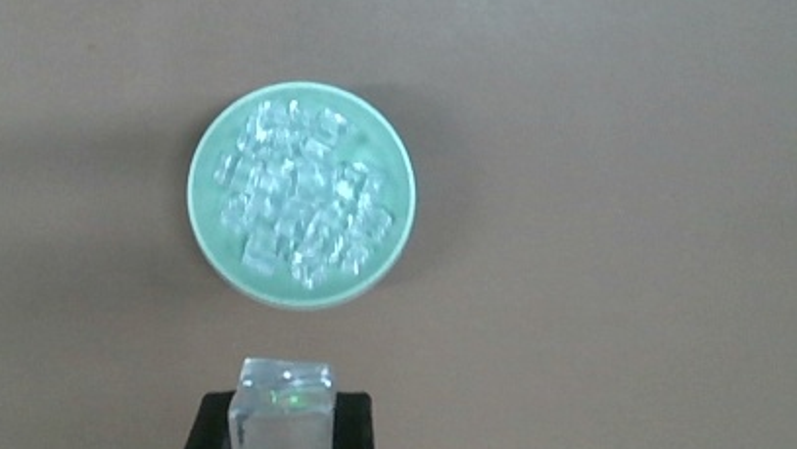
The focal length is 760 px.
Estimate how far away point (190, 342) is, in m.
0.516
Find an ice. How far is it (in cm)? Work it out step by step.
Position in the image: (284, 399)
Edges: (232, 441), (331, 441)
Span in the image = 331 − 232 = 99 px
Physical span ≈ 1.9 cm
Distance = focal length × physical span / span in the image = 760 × 1.9 / 99 = 14.6 cm
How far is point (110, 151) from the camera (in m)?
0.498
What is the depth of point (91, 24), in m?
0.486
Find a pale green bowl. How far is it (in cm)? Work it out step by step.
Position in the image: (373, 144)
Edges: (188, 196), (416, 196)
Span in the image = 416 − 188 = 228 px
Physical span ≈ 13.6 cm
Distance = focal length × physical span / span in the image = 760 × 13.6 / 228 = 45.3 cm
